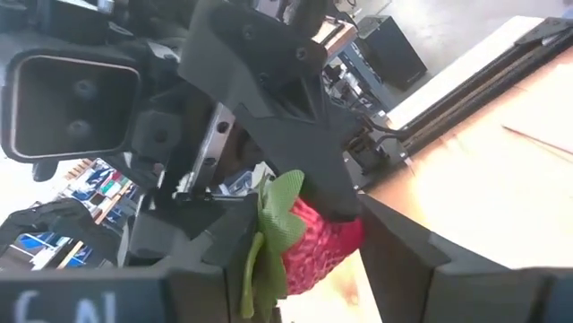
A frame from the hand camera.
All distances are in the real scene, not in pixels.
### Any idea how far point 391,285 is from point 527,250?
approx. 0.341 metres

### How far back from the lens is point 106,122?
approx. 0.132 metres

### Can you measure point 106,122 to point 227,241?
approx. 0.101 metres

### Could you check if point 227,241 is closer to the camera than 0.03 metres? Reply YES or NO.
NO

